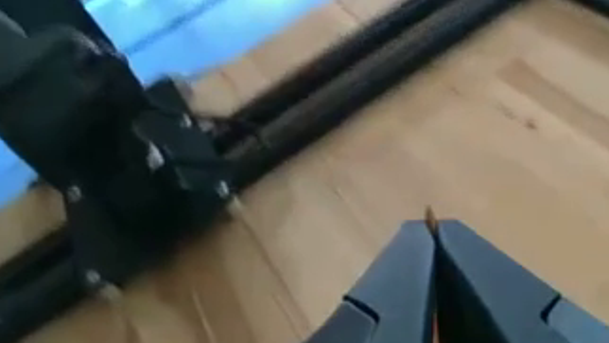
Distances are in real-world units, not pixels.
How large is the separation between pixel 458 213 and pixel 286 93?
0.651ft

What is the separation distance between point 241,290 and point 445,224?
0.331 m

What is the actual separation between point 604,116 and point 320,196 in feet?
0.662

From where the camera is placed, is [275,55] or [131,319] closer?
[131,319]

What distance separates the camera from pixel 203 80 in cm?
61.5

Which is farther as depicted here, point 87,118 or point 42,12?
point 42,12

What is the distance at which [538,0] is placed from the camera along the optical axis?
0.485m

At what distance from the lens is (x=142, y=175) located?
44.8 centimetres

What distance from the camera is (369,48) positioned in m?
0.521

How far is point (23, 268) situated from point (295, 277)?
22.6 centimetres

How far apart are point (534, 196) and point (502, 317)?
0.320 metres

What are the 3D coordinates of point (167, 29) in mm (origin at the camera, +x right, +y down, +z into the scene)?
(-583, -618, 2720)

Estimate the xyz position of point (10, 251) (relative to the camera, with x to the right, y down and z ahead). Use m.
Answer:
(-0.245, 0.066, 0.554)

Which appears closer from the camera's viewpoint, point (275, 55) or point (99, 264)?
point (99, 264)

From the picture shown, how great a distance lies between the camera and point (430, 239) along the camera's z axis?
9.2cm

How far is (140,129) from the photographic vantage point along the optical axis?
44.8 centimetres

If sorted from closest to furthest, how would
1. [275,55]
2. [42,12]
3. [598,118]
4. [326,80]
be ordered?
[598,118] → [326,80] → [275,55] → [42,12]

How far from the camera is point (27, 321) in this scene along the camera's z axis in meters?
0.467

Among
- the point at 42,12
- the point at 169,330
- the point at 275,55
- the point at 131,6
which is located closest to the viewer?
the point at 169,330

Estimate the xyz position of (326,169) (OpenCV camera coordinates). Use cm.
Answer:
(1.8, -0.2, 46.1)

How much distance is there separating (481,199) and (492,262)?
0.311 metres

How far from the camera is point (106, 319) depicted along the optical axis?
1.483 ft

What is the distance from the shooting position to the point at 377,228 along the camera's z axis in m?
0.402
